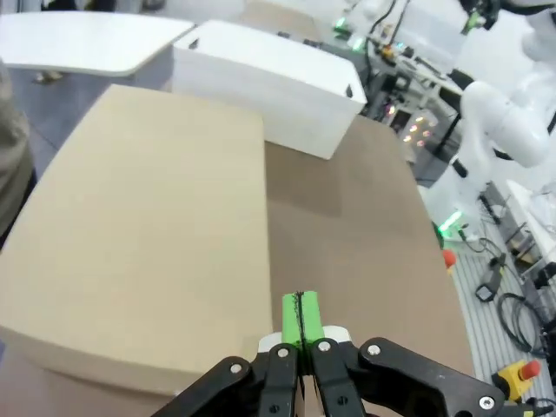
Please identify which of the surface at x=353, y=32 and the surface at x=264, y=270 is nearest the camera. surface at x=264, y=270
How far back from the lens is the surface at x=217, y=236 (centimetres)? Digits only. 25.5
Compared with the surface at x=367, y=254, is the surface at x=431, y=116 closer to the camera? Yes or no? No.
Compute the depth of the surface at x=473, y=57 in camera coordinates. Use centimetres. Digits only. 289.2
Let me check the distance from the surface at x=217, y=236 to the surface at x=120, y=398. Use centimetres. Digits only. 18.7
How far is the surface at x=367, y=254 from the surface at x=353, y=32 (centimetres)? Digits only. 292.6
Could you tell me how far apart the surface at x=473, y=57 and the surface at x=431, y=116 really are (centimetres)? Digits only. 140.2
